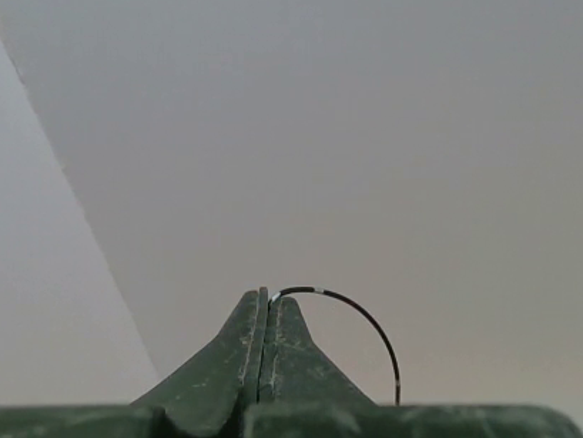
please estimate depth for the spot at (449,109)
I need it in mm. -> 463 millimetres
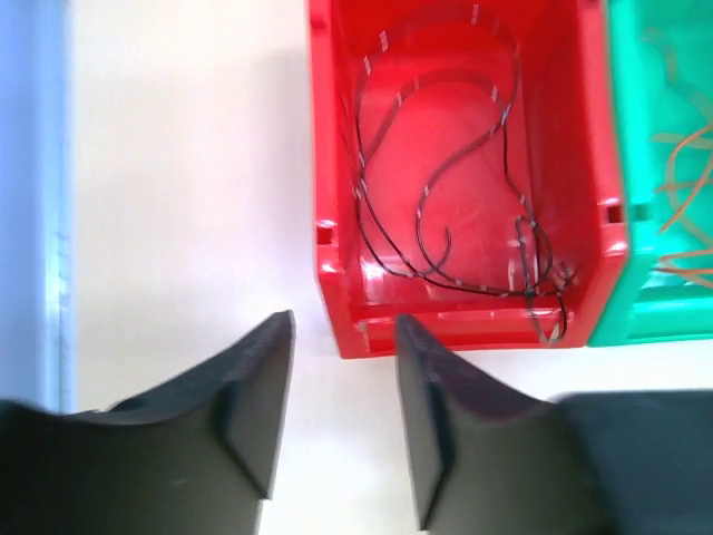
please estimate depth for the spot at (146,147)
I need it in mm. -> 270 millimetres
